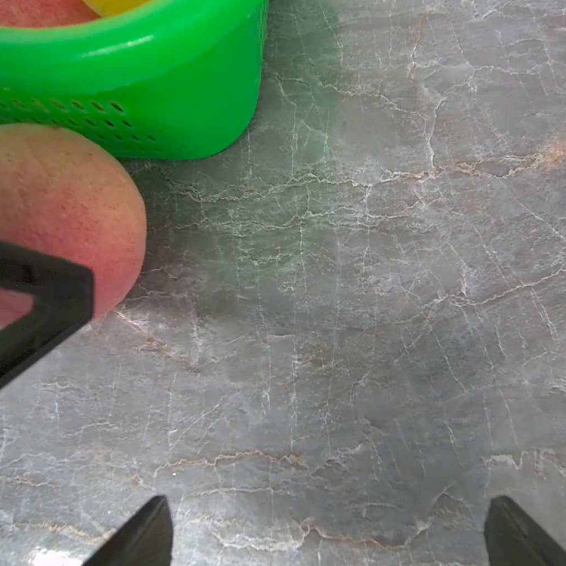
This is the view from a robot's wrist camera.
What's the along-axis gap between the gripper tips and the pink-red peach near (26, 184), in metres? 0.060m
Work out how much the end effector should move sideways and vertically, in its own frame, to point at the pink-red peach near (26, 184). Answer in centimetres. Left: 9.6cm, up: 6.7cm
